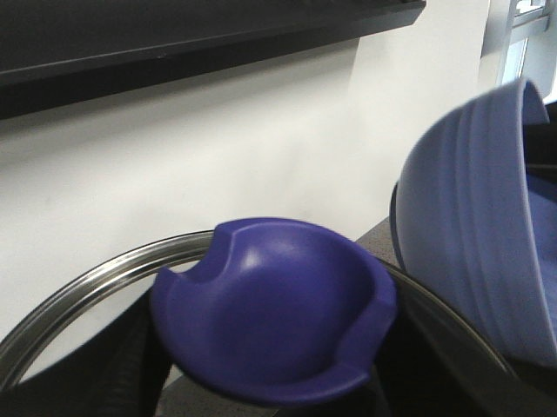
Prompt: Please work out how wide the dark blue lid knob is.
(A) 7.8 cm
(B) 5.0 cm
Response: (B) 5.0 cm

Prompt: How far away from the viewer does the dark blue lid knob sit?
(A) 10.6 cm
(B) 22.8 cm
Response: (A) 10.6 cm

